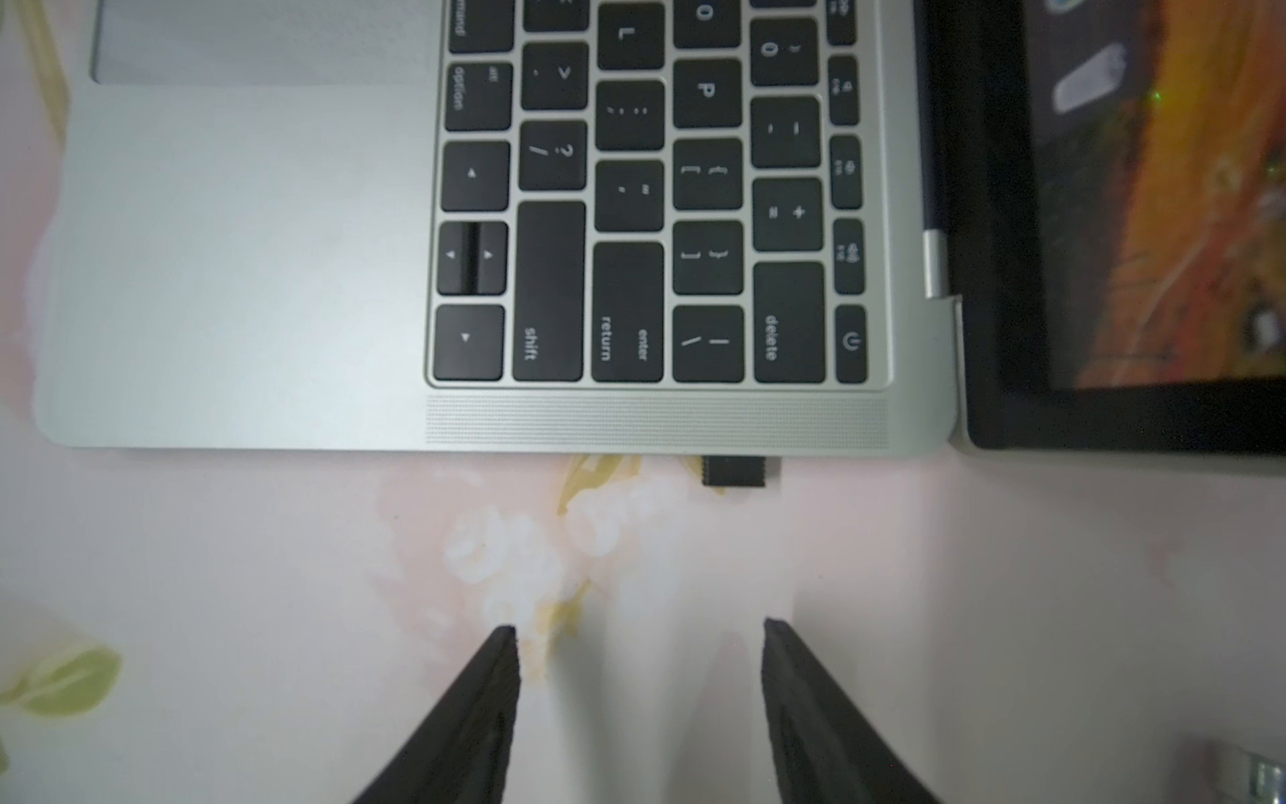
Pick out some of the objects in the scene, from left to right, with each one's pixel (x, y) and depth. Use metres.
- silver metal object: [238, 252], 0.109 m
- silver laptop: [715, 227], 0.106 m

